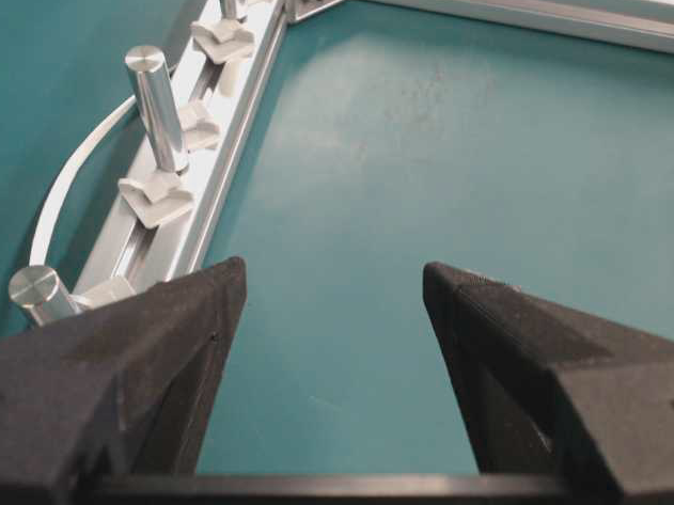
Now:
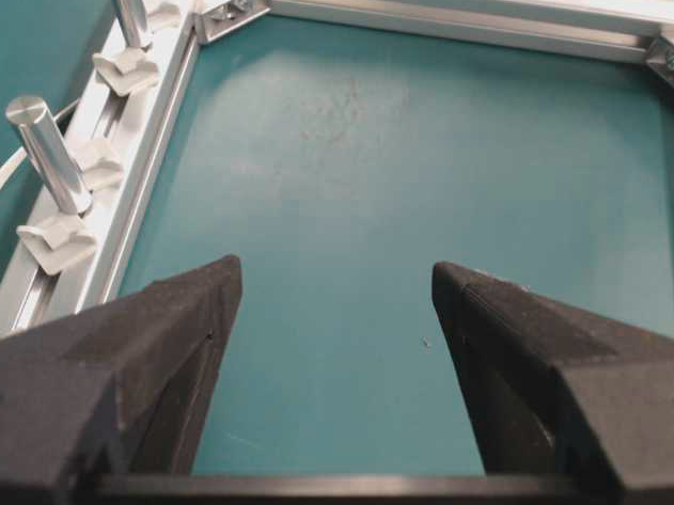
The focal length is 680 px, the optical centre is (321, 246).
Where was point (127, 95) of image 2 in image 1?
[223, 63]
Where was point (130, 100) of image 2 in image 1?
[226, 68]
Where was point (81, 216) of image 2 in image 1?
[179, 174]
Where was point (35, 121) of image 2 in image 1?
[152, 70]
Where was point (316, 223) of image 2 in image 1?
[400, 199]
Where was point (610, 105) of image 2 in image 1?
out of view
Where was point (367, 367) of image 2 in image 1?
hidden
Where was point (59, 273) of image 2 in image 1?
[156, 228]
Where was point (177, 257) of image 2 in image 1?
[263, 225]
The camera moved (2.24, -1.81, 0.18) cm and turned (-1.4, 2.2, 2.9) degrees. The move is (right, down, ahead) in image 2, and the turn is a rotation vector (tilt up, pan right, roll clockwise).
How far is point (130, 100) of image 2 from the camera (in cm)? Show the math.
Same point in image 1: (226, 68)
Lens distortion: small
Without the rotation = (226, 68) rotated by (1.4, -2.2, -2.9) degrees = (189, 55)
Shift in x = 189 - 130 = 59 px
Pixels from centre = 189 - 321 = -132 px
Depth = (focal length * move right - pixels from centre * move ahead) / shift = (680 * 2.24 - (-132) * 0.18) / 59 = (1523.2 - (-23.76)) / 59 = 1546.96 / 59 = 26.2 cm
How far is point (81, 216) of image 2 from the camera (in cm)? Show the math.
Same point in image 1: (179, 174)
Lens distortion: small
Without the rotation = (179, 174) rotated by (1.4, -2.2, -2.9) degrees = (147, 164)
Shift in x = 147 - 81 = 66 px
Pixels from centre = 147 - 321 = -174 px
Depth = (focal length * move right - pixels from centre * move ahead) / shift = (680 * 2.24 - (-174) * 0.18) / 66 = (1523.2 - (-31.32)) / 66 = 1554.52 / 66 = 23.6 cm
